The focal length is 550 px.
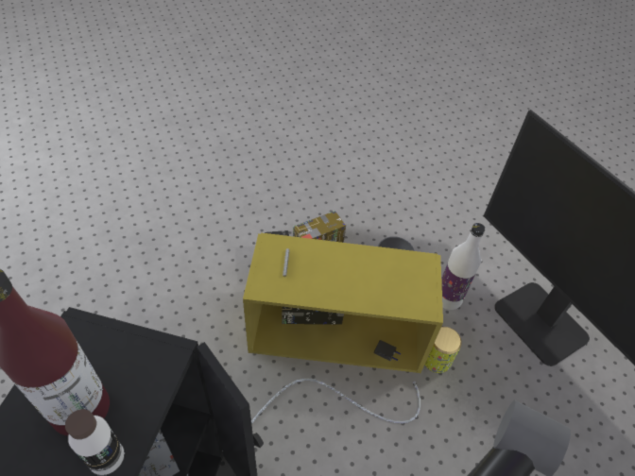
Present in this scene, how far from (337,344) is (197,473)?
1.435ft

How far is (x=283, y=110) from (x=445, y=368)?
1103 millimetres

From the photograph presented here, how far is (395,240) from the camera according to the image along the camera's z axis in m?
1.59

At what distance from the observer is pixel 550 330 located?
4.724 feet

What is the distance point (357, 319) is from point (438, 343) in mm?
235

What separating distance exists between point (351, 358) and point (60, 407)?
80.7 cm

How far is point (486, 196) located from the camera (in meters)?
1.76

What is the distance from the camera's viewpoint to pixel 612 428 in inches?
50.64

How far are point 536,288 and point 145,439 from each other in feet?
3.83

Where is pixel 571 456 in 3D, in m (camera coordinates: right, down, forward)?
(0.585, 0.504, 1.240)

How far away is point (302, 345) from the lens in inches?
54.20

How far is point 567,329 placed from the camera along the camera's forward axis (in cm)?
144.4

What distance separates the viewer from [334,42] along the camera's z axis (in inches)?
89.98

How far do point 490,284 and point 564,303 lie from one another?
8.71 inches

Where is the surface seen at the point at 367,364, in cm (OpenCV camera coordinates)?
(12.4, 31.3, 135.2)

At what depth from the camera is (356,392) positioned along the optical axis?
1316 mm

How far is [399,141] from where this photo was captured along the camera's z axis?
6.268 feet

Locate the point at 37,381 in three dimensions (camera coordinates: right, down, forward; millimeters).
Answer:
(-302, 154, 602)
